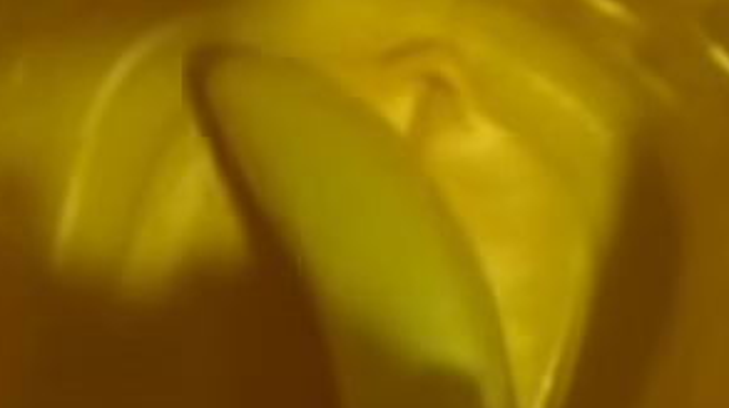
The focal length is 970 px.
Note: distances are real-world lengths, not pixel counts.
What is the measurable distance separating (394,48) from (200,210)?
4.5cm

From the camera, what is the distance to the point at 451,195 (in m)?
0.177

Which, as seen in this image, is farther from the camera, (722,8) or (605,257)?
(605,257)

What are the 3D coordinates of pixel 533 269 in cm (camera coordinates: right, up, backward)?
(3.2, -1.2, -18.0)

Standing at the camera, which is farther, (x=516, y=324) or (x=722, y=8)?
(x=516, y=324)

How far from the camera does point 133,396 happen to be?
0.568ft

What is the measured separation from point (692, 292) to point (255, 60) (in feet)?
0.294

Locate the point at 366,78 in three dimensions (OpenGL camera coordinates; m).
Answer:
(0.000, 0.023, -0.174)

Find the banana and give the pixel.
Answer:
(379, 391)

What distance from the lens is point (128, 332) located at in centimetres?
17.3

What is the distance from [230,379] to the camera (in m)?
0.173

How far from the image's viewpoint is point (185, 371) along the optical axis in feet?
0.569

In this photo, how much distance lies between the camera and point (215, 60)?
169 mm

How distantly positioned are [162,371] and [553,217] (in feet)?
0.257

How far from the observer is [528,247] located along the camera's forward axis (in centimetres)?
17.9

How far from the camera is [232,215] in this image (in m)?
0.172

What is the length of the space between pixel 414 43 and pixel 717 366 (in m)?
0.080
